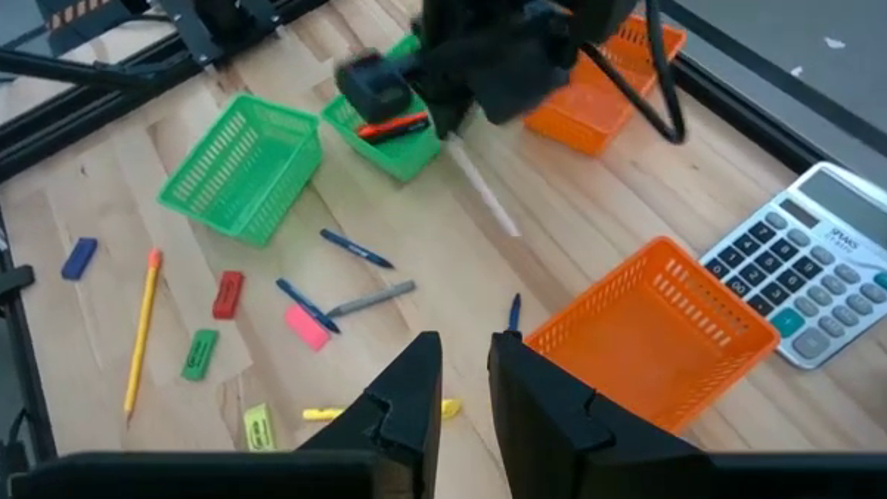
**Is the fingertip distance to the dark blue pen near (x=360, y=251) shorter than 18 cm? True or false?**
false

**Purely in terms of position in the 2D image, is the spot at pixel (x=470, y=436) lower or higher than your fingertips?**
lower

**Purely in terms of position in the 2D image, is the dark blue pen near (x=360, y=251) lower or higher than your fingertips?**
higher

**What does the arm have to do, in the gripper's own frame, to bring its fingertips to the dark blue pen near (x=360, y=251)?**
left: 7.5 cm, down: 9.6 cm, forward: 35.9 cm

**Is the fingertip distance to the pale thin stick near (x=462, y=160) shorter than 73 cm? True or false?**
true

